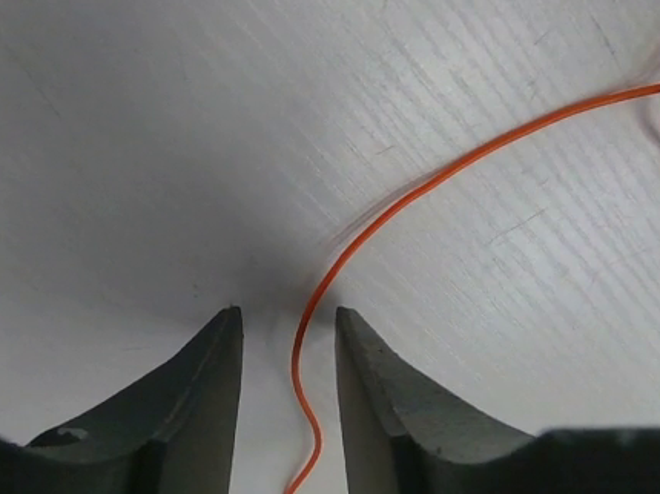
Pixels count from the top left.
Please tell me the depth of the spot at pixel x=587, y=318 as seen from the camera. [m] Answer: The depth is 0.161 meters.
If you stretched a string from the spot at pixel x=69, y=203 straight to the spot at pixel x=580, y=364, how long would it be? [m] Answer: roughly 0.139 meters
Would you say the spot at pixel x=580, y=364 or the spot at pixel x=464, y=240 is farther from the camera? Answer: Looks like the spot at pixel x=580, y=364.
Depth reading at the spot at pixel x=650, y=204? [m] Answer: It's 0.144 meters away.
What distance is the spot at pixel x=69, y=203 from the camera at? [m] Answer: I'd say 0.125 meters.
